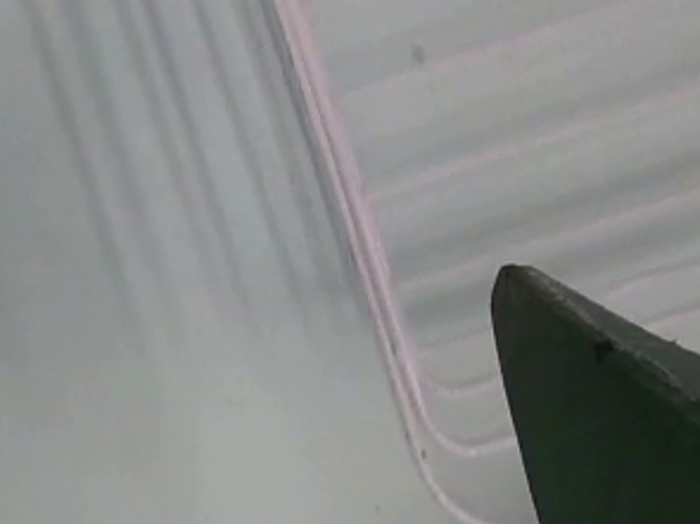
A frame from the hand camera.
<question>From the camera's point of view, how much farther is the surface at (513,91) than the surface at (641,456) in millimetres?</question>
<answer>196</answer>
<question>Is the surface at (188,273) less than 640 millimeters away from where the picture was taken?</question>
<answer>Yes.</answer>
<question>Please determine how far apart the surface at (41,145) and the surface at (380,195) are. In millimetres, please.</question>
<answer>107</answer>
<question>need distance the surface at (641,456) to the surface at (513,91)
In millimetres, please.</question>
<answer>211</answer>
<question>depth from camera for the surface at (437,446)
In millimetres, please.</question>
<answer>309</answer>
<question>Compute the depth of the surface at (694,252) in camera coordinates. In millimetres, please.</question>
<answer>314</answer>
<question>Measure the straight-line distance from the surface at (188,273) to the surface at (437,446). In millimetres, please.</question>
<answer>97</answer>
